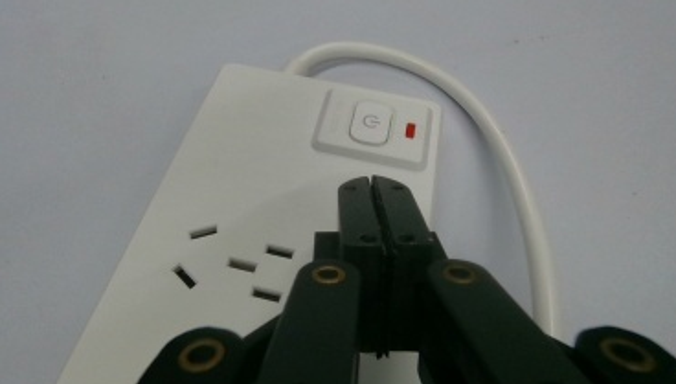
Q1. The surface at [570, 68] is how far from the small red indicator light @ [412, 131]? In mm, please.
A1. 113

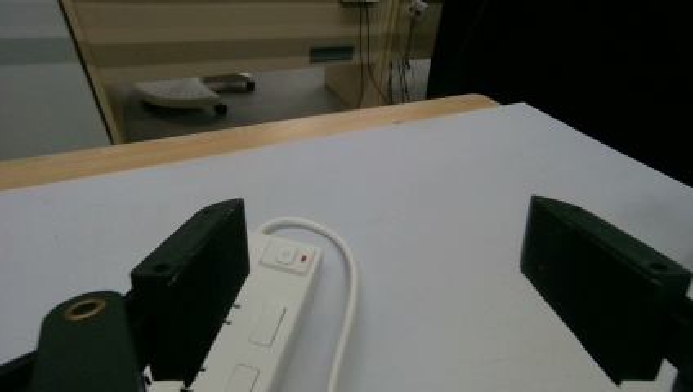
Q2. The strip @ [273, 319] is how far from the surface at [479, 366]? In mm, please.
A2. 146

